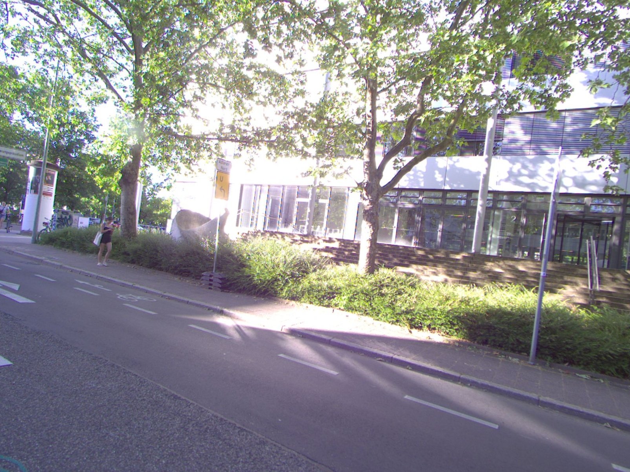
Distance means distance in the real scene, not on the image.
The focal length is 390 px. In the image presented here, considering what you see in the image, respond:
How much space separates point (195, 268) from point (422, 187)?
1411 cm

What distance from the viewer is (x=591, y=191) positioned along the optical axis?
693 inches

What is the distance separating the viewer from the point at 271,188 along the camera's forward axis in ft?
97.8

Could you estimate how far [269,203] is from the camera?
27656 millimetres

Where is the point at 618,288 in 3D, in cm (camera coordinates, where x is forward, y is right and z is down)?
(1249, 955, 161)

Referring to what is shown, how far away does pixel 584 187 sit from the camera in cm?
1773

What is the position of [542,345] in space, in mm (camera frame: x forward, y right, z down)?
(7055, 4079, 1895)

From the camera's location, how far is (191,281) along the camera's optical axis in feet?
38.4

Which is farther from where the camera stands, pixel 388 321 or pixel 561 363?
pixel 388 321

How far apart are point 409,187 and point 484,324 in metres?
14.9

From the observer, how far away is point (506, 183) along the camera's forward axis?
762 inches

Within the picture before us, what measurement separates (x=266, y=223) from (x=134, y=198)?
13.4 metres

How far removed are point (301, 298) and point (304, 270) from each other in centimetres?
100

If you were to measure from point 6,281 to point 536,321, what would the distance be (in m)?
11.0

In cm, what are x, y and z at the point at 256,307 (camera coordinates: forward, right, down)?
(888, -135, 159)

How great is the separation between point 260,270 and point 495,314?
223 inches

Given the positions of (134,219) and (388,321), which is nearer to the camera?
(388,321)

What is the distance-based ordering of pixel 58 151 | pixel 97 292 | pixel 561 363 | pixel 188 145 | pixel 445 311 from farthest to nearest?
1. pixel 58 151
2. pixel 188 145
3. pixel 97 292
4. pixel 445 311
5. pixel 561 363

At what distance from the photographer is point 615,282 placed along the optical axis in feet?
42.9

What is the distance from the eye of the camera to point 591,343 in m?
6.94

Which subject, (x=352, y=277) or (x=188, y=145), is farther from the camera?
(x=188, y=145)

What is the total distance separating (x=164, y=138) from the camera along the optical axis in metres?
16.7

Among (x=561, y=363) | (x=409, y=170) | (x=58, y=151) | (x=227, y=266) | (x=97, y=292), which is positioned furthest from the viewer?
(x=58, y=151)
